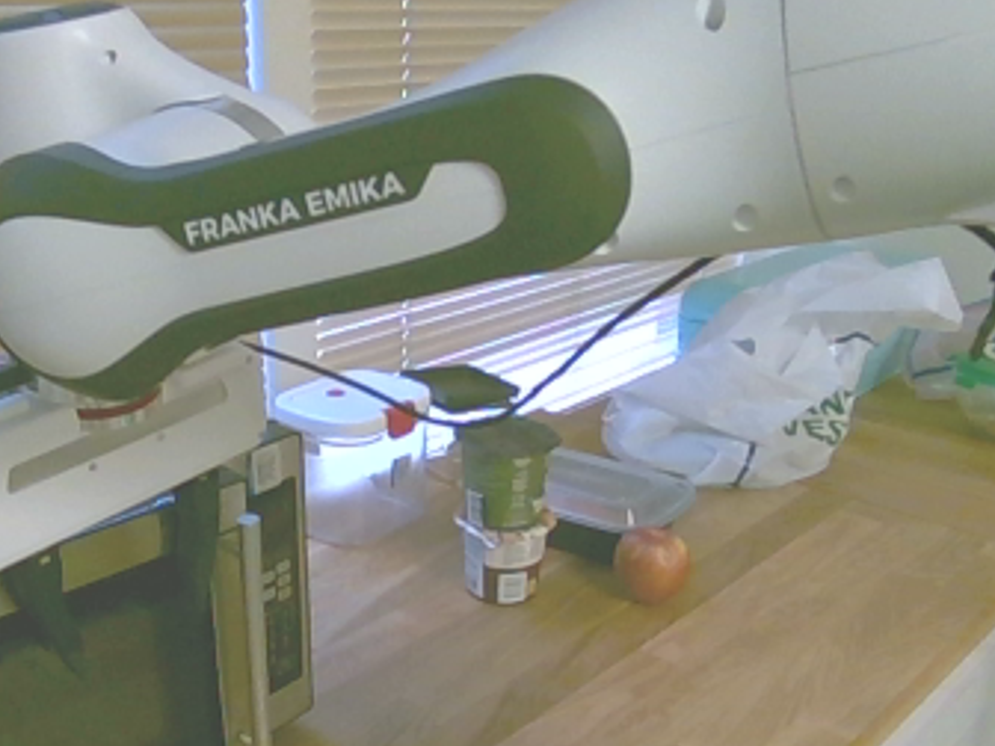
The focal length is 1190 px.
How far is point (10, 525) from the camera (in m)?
0.590
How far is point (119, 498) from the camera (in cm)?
63.6
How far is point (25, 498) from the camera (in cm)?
59.1
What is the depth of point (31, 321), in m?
0.438
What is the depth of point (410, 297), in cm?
39.6
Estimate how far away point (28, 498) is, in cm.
59.2
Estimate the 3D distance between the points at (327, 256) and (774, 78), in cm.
14.8
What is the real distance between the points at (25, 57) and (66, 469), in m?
0.200
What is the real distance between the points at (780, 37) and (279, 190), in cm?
15.9
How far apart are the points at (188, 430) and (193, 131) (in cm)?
21.2
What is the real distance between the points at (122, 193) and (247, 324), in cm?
6.2
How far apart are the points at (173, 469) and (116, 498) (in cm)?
3.8
